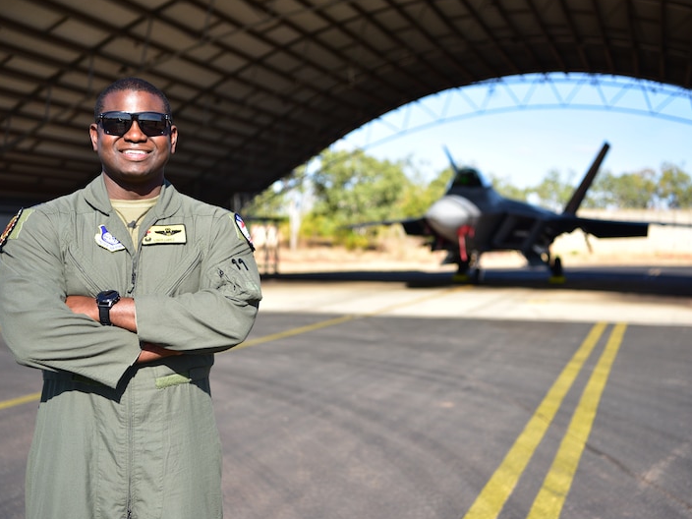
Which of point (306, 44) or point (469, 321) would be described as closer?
point (469, 321)

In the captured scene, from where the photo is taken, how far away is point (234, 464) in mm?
4479

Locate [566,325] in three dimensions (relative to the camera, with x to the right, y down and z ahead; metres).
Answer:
(4.12, 1.24, 11.78)

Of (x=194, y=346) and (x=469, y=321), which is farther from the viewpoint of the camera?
(x=469, y=321)

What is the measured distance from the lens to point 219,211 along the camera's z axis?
2304mm

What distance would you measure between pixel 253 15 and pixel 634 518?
715 inches

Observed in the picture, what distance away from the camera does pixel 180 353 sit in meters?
2.08

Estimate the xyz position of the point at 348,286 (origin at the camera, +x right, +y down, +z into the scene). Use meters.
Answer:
(0.09, 0.97, 22.63)

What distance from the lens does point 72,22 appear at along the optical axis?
661 inches

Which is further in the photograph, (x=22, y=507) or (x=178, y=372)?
(x=22, y=507)

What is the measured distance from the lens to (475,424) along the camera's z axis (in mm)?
5405

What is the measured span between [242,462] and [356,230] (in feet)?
189

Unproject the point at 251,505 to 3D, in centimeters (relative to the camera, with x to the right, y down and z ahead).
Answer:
(-56, 146, 376)

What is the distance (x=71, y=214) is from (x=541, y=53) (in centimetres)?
2668

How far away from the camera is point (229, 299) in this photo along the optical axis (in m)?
2.12

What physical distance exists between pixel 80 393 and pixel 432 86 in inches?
1145

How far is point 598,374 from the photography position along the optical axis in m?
7.37

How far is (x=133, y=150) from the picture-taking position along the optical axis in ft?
6.91

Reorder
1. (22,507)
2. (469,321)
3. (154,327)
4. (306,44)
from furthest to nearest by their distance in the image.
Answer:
(306,44) → (469,321) → (22,507) → (154,327)

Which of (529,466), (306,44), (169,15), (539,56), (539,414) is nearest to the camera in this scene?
(529,466)

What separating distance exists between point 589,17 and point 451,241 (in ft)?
31.5

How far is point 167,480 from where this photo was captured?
2.00 meters

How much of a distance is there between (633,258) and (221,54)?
52.8m
